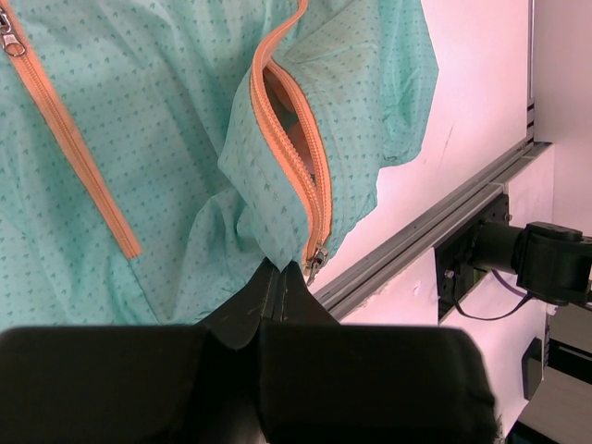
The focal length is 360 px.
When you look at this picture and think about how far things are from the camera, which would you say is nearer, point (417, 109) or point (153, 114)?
That's point (153, 114).
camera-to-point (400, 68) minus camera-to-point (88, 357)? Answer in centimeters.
Depth difference is 29.8 centimetres.
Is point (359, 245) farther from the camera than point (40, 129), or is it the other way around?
Point (359, 245) is farther.
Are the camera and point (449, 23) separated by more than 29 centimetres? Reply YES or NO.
YES
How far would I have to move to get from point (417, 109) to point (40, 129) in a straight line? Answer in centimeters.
About 29.5 centimetres.
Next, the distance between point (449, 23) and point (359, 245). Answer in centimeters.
It comes to 26.7 centimetres.
